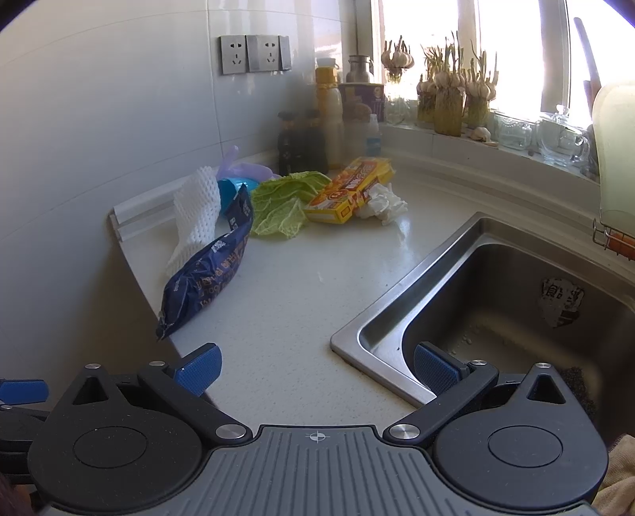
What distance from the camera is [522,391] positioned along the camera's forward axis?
65 millimetres

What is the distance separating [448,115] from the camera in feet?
1.707

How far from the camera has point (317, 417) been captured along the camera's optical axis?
207mm

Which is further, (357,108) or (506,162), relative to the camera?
(357,108)

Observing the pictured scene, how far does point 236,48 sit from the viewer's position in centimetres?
45.7

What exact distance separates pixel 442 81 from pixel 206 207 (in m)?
0.514

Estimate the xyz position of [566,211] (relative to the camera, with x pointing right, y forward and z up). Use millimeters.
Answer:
(449, 397, 119)

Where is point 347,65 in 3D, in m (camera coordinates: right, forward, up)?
(0.075, 0.673, 0.583)

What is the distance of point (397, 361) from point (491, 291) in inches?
12.69

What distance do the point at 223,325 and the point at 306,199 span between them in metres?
0.291

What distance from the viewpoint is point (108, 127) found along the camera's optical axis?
14.56 inches

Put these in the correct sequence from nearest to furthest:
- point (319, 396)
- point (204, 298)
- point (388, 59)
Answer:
point (319, 396)
point (204, 298)
point (388, 59)

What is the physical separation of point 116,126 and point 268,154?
34.6 cm

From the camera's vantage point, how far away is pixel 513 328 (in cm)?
46.3

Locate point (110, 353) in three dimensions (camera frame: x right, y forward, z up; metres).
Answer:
(-0.460, 0.523, -0.168)

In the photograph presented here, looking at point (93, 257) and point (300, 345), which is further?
point (93, 257)

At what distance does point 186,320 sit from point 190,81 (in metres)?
0.455

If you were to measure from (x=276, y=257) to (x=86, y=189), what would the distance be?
0.374 meters

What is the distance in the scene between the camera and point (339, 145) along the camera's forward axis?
65.8cm

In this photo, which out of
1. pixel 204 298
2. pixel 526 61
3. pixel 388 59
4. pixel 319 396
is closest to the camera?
pixel 319 396

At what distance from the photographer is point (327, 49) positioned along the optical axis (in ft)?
1.993

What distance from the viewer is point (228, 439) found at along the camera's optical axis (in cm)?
5.4

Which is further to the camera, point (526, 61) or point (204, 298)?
point (526, 61)
